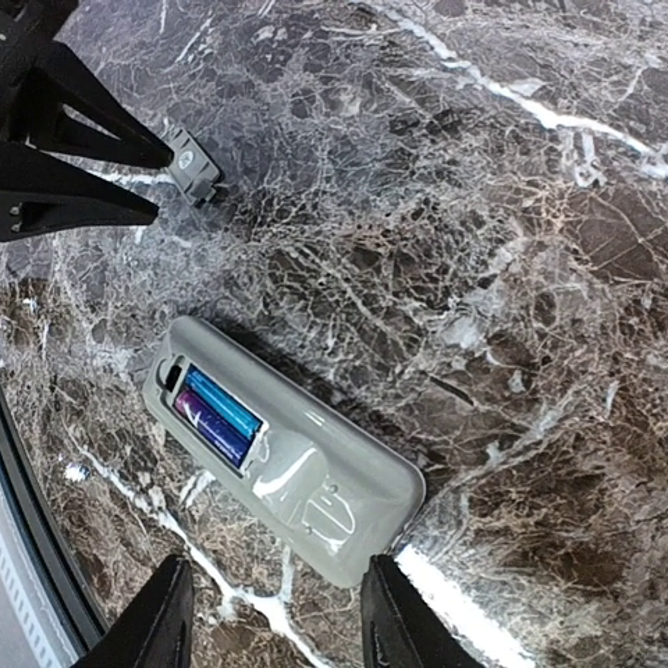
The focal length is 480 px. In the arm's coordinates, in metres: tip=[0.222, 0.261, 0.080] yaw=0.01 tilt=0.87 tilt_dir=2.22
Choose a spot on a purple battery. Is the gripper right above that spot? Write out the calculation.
Purple battery: pixel (189, 404)
Going straight down, the gripper lands at: (376, 535)
Error right in the picture ≈ -0.080 m
Error up in the picture ≈ 0.044 m
Picture right, in the arm's axes = (cos(yaw), sin(yaw)) = (cos(0.01), sin(0.01)) = (1.000, 0.010)
Picture up, in the arm's axes = (-sin(yaw), cos(yaw)) = (-0.010, 1.000)
Move = error right × picture right + error up × picture up = -0.080 × (1.000, 0.010) + 0.044 × (-0.010, 1.000) = (-0.080, 0.043) m
Target = tip + move = (0.222, 0.261) + (-0.080, 0.043) = (0.142, 0.304) m
Length of the move = √((-0.080)² + 0.043²) = 0.091 m
Lined up (within 0.02 m)? 0.091 ≥ 0.02, so no
